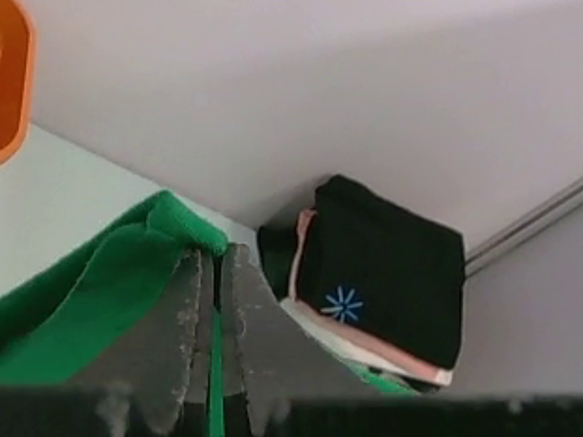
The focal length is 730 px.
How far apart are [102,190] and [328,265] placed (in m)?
0.31

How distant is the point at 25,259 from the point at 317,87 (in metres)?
0.42

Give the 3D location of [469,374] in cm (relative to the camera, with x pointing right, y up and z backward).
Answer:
(27.8, -24.3, -119.8)

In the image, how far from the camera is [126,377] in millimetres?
81

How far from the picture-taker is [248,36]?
0.87 metres

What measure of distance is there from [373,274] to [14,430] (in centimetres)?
97.5

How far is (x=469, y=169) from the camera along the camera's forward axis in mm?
1095

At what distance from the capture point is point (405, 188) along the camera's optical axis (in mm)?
1112

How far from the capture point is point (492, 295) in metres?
1.22

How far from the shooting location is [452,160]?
1.08 metres

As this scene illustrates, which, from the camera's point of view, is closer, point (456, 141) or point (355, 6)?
point (355, 6)

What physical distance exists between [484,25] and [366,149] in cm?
23.5

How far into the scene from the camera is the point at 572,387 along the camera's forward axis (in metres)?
1.06

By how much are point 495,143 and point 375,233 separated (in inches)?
8.46

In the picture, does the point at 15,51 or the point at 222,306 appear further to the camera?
the point at 15,51

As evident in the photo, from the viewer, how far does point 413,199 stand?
1.13 m

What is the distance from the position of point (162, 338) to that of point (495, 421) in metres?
0.06

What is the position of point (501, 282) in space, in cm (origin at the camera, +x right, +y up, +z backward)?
(33.6, -10.1, -122.1)

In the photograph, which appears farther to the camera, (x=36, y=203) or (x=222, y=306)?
(x=36, y=203)

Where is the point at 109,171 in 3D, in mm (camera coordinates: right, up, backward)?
(-247, 64, -975)

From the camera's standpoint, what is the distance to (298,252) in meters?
1.01

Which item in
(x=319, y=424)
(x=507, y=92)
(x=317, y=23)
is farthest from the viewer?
(x=507, y=92)

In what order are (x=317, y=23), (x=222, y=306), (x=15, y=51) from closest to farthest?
1. (x=222, y=306)
2. (x=15, y=51)
3. (x=317, y=23)
